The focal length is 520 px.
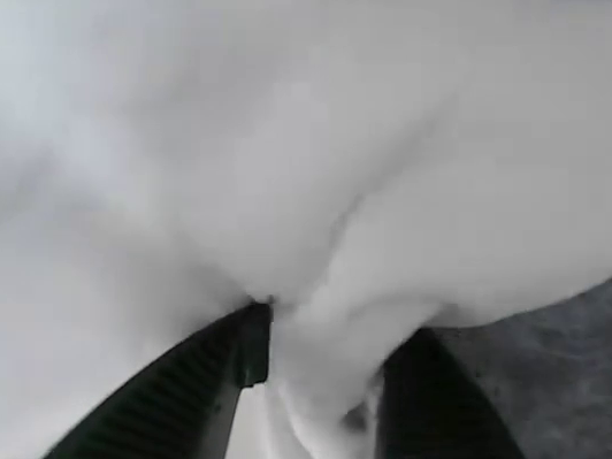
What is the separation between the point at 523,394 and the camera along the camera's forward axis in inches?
4.85

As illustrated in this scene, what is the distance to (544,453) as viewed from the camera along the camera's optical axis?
130 millimetres

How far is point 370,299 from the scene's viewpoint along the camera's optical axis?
146mm

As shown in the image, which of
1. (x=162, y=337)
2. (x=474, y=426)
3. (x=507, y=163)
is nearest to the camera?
(x=474, y=426)

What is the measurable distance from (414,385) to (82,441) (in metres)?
0.073

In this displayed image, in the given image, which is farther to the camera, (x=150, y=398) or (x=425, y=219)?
(x=425, y=219)

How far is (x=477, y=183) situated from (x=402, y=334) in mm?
45

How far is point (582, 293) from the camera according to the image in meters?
0.121

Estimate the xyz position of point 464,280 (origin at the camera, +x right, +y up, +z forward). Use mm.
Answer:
(42, -13, 137)

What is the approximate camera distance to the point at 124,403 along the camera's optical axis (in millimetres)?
114

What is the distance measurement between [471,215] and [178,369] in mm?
84

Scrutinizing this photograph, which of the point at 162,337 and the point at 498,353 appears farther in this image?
the point at 162,337

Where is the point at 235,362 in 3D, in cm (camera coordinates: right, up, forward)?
(-1.9, -3.6, 14.0)

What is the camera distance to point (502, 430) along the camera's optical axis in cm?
10.9

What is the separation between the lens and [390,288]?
144 mm

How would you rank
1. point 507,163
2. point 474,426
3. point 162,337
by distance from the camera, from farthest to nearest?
point 162,337 → point 507,163 → point 474,426

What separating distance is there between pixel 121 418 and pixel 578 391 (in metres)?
0.104

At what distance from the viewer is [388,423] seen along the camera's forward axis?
11.2 cm

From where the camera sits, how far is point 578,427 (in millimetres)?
127

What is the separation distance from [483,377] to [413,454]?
30 millimetres

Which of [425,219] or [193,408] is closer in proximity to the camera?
[193,408]

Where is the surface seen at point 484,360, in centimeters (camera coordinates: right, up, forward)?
(4.3, -3.2, 12.6)
